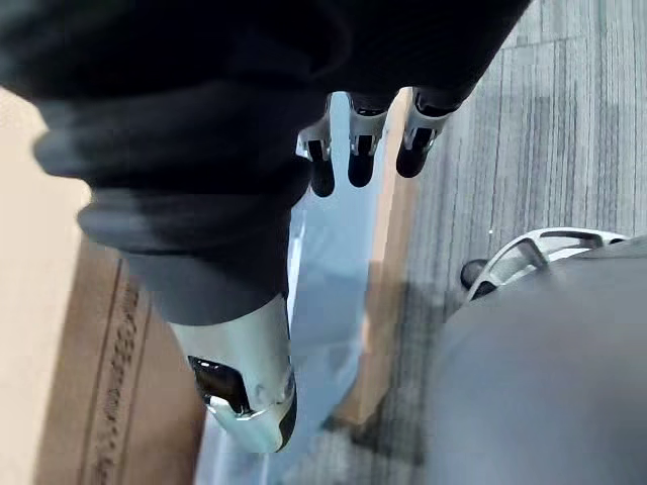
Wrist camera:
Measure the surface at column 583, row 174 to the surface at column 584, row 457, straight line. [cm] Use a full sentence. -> The Euclidean distance from the surface at column 583, row 174 to the surface at column 584, row 457 measures 60.6 centimetres.
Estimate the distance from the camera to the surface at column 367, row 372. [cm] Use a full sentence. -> The distance between the lens and the surface at column 367, row 372 is 47.5 centimetres.
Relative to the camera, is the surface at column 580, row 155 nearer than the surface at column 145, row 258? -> No
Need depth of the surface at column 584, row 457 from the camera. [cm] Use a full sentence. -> The distance between the lens and the surface at column 584, row 457 is 9.6 centimetres.
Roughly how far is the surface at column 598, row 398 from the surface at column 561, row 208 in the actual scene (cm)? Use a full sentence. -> A straight line from the surface at column 598, row 398 to the surface at column 561, row 208 would be 54.8 centimetres long.
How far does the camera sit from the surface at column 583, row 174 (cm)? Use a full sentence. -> The estimated depth of the surface at column 583, row 174 from the camera is 52.7 centimetres.
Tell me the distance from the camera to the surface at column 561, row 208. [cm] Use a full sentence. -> The surface at column 561, row 208 is at a depth of 53.1 centimetres.
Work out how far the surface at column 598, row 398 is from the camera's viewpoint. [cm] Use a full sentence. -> Relative to the camera, the surface at column 598, row 398 sits at a depth of 10.9 centimetres.
